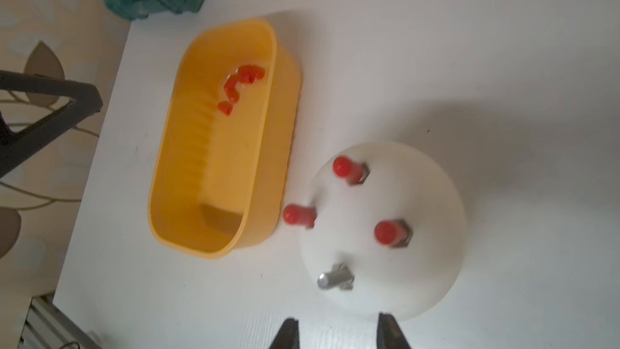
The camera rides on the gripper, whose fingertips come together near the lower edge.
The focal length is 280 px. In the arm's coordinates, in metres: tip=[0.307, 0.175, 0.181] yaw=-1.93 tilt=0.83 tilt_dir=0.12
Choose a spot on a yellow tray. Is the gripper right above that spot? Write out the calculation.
Yellow tray: at (220, 173)
Where the gripper would land: (393, 302)
Offset right in the image ≈ -0.263 m
Offset up in the image ≈ 0.120 m
Image right, in the arm's axes = (cos(yaw), sin(yaw)) = (cos(-1.93), sin(-1.93)) = (-0.352, -0.936)
Image up, in the arm's axes = (-sin(yaw), cos(yaw)) = (0.936, -0.352)
Move = offset right * image right + offset up * image up = -0.263 * (-0.352, -0.936) + 0.120 * (0.936, -0.352) = (0.205, 0.204) m
New position = tip + move = (0.307, 0.175) + (0.205, 0.204) = (0.512, 0.379) m
Distance to move = sqrt(0.205^2 + 0.204^2) = 0.289 m
Lined up (within 0.02 m)? 0.289 >= 0.02, so no
